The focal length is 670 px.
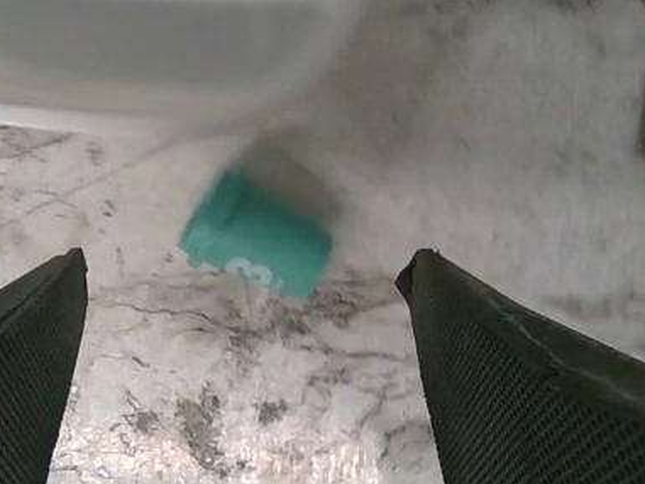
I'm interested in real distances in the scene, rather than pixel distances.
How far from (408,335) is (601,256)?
6.9 cm

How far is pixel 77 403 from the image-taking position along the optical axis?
0.245 metres

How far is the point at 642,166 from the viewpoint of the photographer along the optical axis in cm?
22.7

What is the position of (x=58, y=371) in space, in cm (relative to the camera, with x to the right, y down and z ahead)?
(-5.1, 2.5, 12.5)

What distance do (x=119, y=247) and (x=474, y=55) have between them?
0.462 feet

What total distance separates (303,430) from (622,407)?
182 mm

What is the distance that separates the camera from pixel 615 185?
8.98 inches

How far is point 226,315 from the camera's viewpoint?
238mm

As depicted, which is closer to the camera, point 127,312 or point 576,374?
point 576,374

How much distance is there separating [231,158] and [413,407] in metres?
0.108

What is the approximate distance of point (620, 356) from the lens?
0.312 feet

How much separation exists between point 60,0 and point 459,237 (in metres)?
0.164

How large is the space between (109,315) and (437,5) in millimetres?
159

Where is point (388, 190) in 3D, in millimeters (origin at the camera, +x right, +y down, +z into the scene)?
(22, -18, 231)

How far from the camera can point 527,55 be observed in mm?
223

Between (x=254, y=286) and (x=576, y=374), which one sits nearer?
(x=576, y=374)

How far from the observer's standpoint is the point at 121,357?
242 millimetres

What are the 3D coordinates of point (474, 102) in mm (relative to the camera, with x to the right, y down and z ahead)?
(51, -47, 226)

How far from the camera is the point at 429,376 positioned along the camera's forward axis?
14.0cm

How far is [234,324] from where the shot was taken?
23.8cm

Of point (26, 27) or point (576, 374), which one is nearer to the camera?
point (576, 374)
